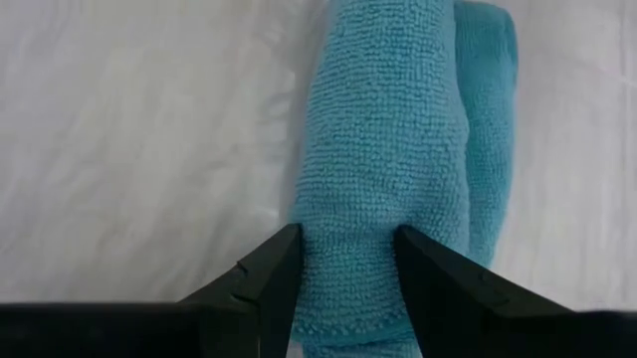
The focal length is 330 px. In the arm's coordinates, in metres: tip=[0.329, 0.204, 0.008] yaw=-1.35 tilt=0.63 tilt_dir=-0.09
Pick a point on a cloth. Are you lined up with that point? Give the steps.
Cloth: at (383, 169)
Going straight down, the gripper lands at: (349, 235)
Gap right in the picture ≈ 0.004 m
Gap up in the picture ≈ 0.018 m
Picture right, in the arm's axes = (cos(yaw), sin(yaw)) = (cos(-1.35), sin(-1.35)) = (0.219, -0.976)
Picture up, in the arm's axes = (-sin(yaw), cos(yaw)) = (0.976, 0.219)
Move = gap right × picture right + gap up × picture up = 0.004 × (0.219, -0.976) + 0.018 × (0.976, 0.219) = (0.018, 0.000) m
New position = tip + move = (0.329, 0.204) + (0.018, 0.000) = (0.347, 0.204) m
Length of the move = √(0.018² + 0.000²) = 0.018 m
Lined up (within 0.02 m)? 0.018 < 0.02, so yes
